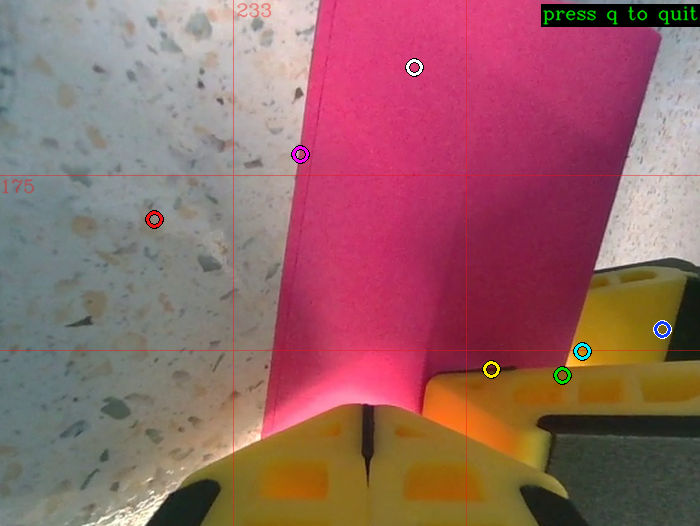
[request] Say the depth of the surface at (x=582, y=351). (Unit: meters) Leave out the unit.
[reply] 0.142
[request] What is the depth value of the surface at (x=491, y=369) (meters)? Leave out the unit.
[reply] 0.112
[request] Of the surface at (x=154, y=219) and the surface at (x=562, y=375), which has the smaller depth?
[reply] surface at (x=154, y=219)
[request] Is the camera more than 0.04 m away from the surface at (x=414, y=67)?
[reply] yes
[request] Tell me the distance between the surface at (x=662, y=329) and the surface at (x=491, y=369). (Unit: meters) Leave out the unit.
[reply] 0.059
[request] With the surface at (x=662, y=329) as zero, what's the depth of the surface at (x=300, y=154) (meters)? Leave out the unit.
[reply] -0.049
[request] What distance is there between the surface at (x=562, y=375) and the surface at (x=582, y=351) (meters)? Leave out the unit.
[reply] 0.051
